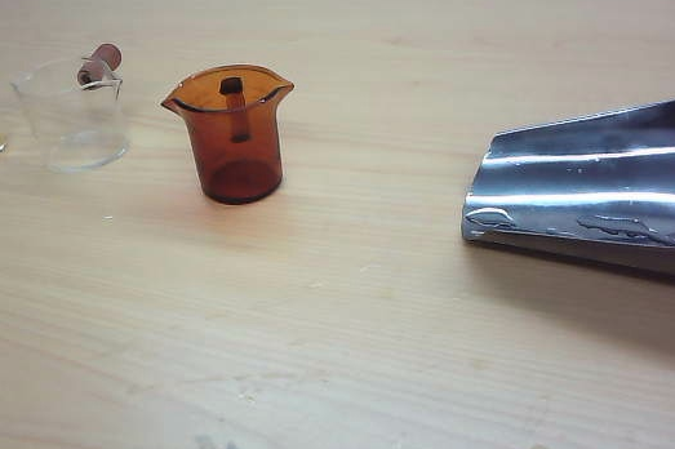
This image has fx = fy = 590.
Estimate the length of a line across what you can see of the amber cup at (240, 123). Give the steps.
Physical size ≈ 7.9 cm
Edges: (214, 67), (273, 192)
Size in pixels = √((273 - 214)² + (192 - 67)²) = 138 px
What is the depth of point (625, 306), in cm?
24.7
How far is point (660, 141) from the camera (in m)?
0.289
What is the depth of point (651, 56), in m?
0.421
